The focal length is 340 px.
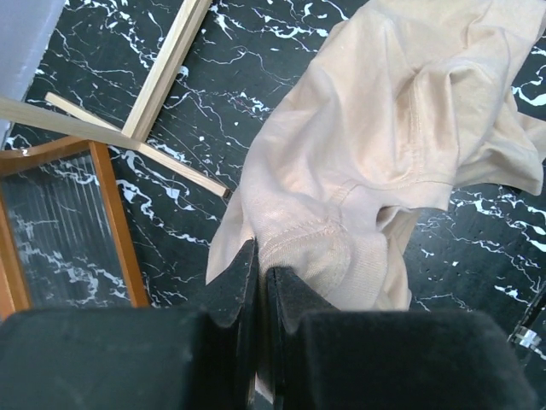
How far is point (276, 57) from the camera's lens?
0.41m

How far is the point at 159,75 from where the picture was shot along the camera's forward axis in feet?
1.28

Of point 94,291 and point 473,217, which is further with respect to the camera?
point 94,291

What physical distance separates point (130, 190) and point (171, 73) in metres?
0.16

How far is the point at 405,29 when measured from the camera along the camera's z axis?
0.37 meters

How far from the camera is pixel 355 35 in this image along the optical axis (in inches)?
14.00

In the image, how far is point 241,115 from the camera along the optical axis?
0.42 m

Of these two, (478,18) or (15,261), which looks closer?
(478,18)

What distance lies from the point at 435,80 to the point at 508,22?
0.424 feet

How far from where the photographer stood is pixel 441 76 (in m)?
0.31

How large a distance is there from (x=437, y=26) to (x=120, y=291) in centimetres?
50.9

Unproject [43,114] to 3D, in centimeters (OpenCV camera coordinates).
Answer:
(-18.2, -7.5, 27.0)

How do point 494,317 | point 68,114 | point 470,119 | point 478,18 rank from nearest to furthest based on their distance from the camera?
point 470,119 → point 478,18 → point 494,317 → point 68,114

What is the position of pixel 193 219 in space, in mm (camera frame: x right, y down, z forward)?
(-96, 17, 438)

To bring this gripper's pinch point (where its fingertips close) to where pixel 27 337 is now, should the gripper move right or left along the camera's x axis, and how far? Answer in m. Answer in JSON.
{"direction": "left", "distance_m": 0.021}

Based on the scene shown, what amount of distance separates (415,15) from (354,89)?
0.14m

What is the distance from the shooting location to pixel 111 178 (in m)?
0.43

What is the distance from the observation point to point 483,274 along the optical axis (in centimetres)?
39.4

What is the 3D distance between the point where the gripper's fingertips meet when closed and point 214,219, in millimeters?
291

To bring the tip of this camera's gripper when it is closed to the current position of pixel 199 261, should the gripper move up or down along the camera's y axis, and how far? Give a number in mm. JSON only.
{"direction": "down", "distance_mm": 53}

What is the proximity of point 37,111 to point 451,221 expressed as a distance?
17.13 inches

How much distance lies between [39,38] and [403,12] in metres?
0.47

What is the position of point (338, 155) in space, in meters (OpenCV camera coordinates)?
(0.066, -0.047, 0.307)

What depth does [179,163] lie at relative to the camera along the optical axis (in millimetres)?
413

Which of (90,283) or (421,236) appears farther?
(90,283)

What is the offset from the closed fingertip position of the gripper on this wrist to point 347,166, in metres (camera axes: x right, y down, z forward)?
(0.076, -0.056, 0.159)

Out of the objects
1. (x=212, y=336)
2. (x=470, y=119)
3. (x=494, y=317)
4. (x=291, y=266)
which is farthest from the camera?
(x=494, y=317)
